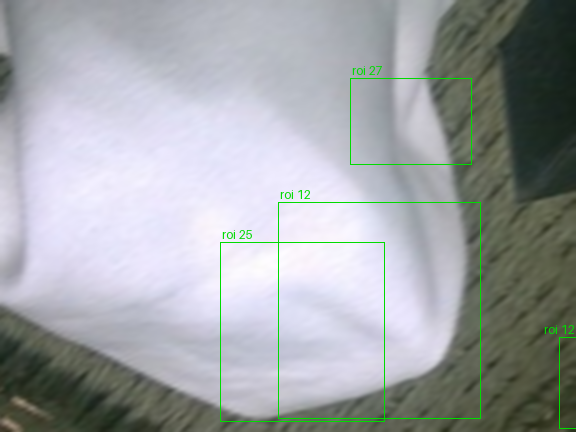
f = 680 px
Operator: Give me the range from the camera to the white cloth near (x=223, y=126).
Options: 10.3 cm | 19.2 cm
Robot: 10.3 cm
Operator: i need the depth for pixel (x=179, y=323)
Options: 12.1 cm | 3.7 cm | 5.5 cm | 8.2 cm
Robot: 12.1 cm
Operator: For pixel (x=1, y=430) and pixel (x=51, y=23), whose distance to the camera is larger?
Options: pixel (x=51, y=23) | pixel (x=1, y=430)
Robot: pixel (x=1, y=430)
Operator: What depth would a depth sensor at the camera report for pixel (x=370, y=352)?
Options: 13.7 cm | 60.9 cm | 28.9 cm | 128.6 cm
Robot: 13.7 cm
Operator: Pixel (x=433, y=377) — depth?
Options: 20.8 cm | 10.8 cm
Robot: 20.8 cm
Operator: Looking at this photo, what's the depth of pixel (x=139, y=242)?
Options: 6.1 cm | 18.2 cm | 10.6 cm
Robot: 10.6 cm
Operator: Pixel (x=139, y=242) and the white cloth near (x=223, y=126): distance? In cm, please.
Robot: 2.2 cm
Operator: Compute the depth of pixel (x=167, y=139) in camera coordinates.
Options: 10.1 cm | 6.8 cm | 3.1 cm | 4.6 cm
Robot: 10.1 cm
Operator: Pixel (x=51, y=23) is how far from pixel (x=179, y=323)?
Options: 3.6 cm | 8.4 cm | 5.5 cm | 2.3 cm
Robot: 5.5 cm
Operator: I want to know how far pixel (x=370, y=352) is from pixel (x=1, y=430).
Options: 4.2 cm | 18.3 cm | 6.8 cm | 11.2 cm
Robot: 11.2 cm
